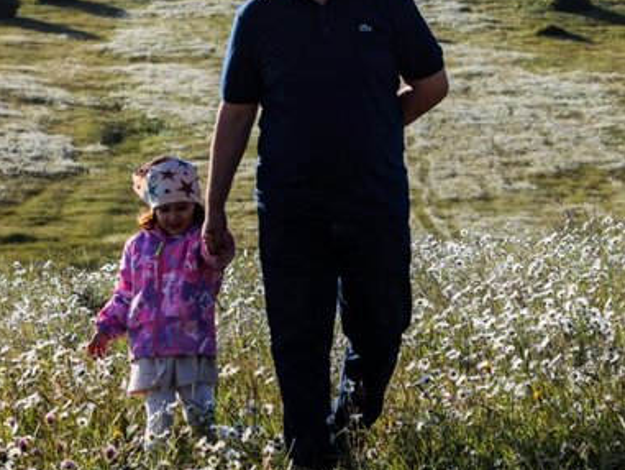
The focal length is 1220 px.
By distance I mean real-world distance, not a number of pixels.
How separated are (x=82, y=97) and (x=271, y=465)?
32.1 m

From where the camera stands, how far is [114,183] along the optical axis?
28866 millimetres

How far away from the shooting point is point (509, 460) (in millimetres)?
5264

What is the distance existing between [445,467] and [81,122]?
2942 centimetres

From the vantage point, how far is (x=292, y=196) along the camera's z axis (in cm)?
566

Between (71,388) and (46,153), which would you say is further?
(46,153)

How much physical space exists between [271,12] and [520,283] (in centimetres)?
393

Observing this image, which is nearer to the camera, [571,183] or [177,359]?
[177,359]

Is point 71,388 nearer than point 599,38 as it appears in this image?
Yes

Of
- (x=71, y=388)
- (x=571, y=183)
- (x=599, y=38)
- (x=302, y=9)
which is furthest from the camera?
(x=599, y=38)

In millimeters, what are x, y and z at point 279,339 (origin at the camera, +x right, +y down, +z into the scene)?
(-153, 489, 5752)

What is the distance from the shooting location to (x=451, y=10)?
159ft

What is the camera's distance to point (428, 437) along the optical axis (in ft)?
18.9

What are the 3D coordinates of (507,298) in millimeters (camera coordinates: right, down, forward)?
(1315, 424, 8193)

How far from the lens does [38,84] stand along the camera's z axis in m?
37.5

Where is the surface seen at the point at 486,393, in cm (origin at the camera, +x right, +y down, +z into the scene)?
(89, 81, 623)

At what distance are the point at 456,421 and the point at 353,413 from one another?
498 millimetres

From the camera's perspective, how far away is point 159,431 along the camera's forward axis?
5902mm

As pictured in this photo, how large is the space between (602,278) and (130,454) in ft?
17.5

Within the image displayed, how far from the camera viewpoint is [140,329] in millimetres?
6289

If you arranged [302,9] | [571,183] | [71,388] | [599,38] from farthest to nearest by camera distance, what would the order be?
[599,38], [571,183], [71,388], [302,9]

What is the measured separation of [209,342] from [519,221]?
1850cm

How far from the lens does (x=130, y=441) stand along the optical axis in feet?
19.6
